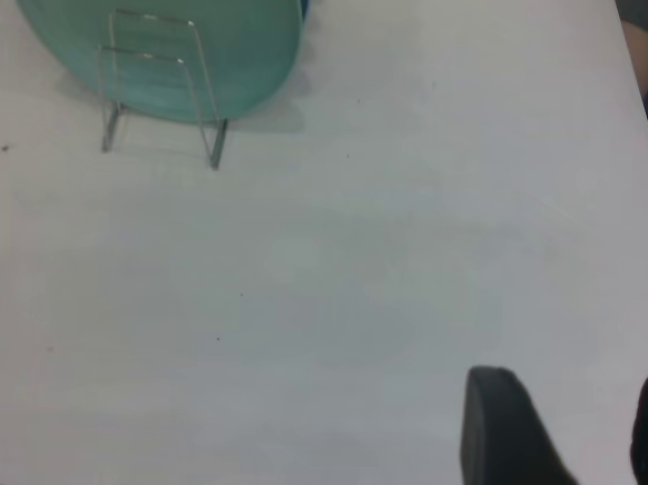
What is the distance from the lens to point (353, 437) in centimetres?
41.8

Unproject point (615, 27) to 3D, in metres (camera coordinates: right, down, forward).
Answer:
(0.268, -0.199, 0.640)

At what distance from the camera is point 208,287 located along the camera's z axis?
46.5 centimetres

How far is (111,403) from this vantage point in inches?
16.45

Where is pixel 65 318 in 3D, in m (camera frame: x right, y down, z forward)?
(-0.171, 0.050, 0.444)

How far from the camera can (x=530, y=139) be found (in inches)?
22.05

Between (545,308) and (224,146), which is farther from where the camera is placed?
(224,146)

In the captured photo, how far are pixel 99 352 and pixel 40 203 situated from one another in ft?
0.425

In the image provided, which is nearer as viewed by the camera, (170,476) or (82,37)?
(170,476)

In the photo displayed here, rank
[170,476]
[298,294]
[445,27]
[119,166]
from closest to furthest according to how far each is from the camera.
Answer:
[170,476], [298,294], [119,166], [445,27]

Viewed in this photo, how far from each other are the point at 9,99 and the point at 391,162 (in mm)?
308

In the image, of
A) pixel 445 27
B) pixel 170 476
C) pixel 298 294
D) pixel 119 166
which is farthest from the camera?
pixel 445 27

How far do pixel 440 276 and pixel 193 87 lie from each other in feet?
0.786

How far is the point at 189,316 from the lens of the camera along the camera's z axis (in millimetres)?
452

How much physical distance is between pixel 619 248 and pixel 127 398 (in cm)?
36.4

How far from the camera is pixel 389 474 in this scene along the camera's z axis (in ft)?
1.340

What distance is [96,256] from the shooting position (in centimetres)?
47.1

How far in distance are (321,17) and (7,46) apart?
0.270m

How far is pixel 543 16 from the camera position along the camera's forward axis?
64.1 cm

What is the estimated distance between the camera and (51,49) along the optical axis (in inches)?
19.86

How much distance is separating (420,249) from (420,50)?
207 mm

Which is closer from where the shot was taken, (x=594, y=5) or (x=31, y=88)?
(x=31, y=88)

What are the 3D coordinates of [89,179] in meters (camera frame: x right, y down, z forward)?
(-0.175, -0.047, 0.505)
